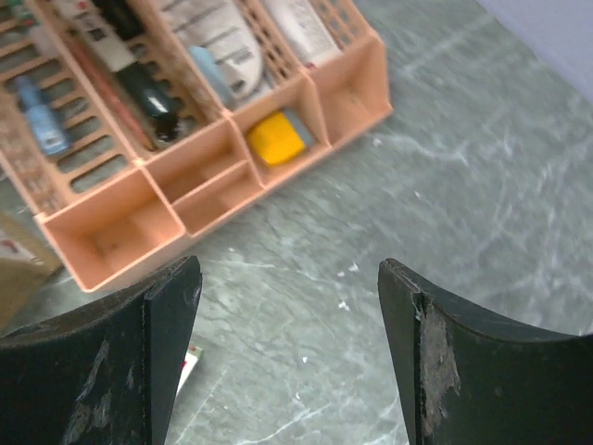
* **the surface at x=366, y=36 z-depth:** 342 mm
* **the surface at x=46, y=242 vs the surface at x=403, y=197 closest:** the surface at x=46, y=242
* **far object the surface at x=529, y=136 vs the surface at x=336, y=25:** the surface at x=529, y=136
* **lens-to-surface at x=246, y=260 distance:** 373 mm
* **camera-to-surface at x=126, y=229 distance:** 355 mm
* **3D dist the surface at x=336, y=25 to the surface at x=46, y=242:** 357 mm
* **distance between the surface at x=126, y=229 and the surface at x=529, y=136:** 488 mm
